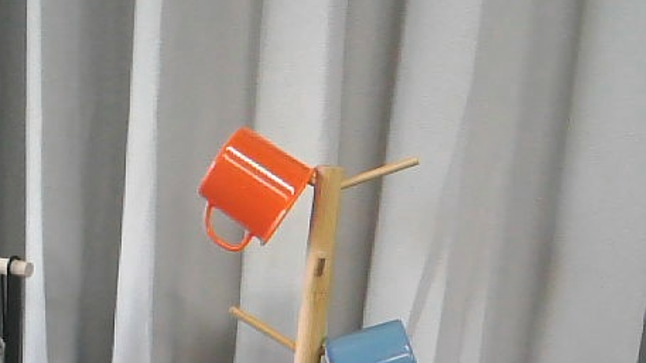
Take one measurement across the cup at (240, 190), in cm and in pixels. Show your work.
Actual size ≈ 6.8 cm
Edges: (208, 170), (283, 218)
Apparent size = √((283 - 208)² + (218 - 170)²) = 89 px
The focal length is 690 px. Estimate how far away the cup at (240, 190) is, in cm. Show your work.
Distance from the camera = focal length × actual size / apparent size = 690 × 6.8 / 89 = 52.7 cm
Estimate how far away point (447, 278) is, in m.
0.682
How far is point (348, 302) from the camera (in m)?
0.740
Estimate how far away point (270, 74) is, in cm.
67.9
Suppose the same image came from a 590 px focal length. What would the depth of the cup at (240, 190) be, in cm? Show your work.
Distance from the camera = focal length × actual size / apparent size = 590 × 6.8 / 89 = 45.1 cm
